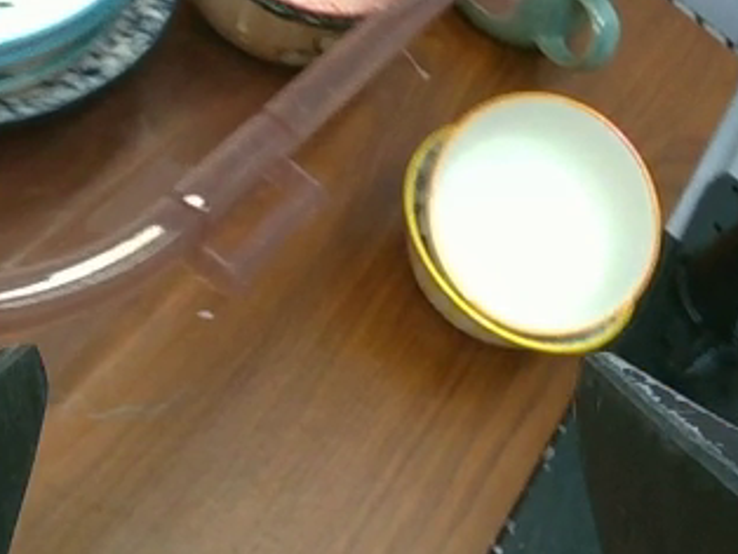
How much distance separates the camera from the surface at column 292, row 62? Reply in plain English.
Along the camera's viewing axis, the surface at column 292, row 62 is 445 mm out.
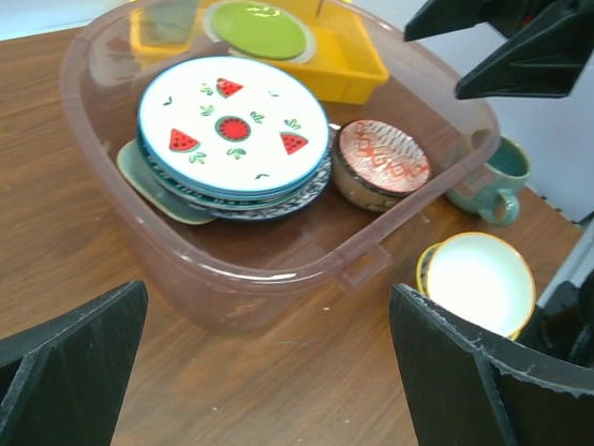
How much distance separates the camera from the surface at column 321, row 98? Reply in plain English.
Along the camera's viewing axis, the surface at column 321, row 98 is 649 mm out.
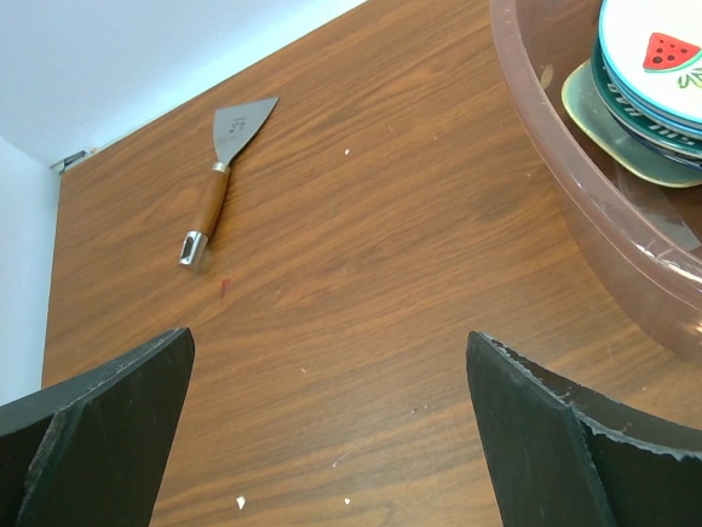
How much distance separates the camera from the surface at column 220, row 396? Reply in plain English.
Along the camera's viewing axis, the surface at column 220, row 396 is 404 mm out.
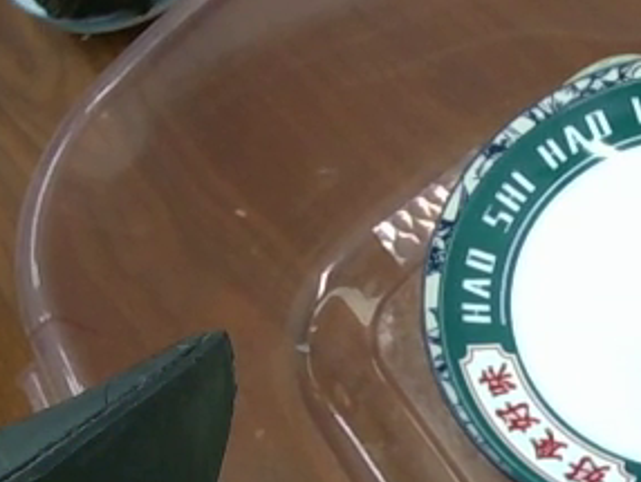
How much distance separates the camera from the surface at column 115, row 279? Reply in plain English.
Along the camera's viewing axis, the surface at column 115, row 279 is 370 mm out.
